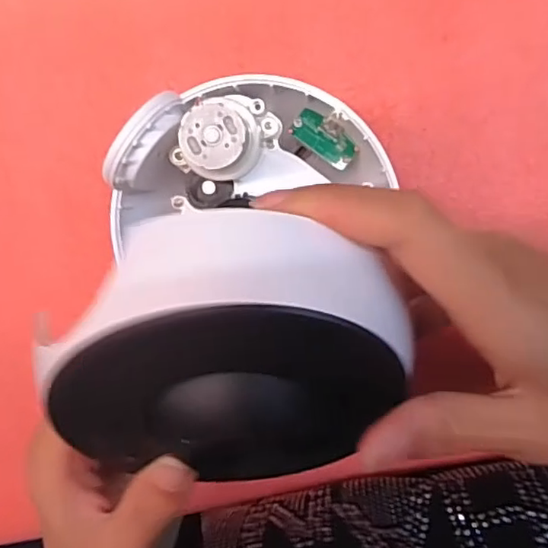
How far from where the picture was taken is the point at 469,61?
0.293 meters

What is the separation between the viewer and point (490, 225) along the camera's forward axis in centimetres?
30.2

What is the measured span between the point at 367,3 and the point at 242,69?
74 millimetres

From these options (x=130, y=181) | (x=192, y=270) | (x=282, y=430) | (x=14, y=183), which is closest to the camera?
(x=192, y=270)

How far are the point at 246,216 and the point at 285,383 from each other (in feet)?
0.171

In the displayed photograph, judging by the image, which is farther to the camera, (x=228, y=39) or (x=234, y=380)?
(x=228, y=39)

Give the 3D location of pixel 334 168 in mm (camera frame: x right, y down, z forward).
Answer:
(27, -46, 255)

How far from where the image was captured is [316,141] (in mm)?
254

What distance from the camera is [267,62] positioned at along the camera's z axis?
0.303 meters

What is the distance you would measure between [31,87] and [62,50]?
2.6 centimetres

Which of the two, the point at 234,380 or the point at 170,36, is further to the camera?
the point at 170,36

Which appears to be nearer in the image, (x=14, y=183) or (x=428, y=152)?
(x=428, y=152)

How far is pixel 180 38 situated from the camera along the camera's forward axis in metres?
0.311

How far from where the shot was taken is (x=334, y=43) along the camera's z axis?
11.82 inches

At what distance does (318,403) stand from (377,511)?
13.5cm

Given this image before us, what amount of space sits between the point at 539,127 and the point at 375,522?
211mm

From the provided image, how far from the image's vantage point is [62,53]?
31.9 cm

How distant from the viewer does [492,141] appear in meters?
0.299

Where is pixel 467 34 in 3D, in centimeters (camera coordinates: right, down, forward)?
(9.9, -12.3, 29.1)

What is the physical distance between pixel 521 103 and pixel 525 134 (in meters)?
0.016

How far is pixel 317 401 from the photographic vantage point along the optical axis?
176 mm

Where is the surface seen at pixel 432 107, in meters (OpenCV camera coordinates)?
(0.083, -0.087, 0.300)

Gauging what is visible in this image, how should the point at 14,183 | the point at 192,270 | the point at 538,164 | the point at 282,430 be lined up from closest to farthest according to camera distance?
the point at 192,270, the point at 282,430, the point at 538,164, the point at 14,183
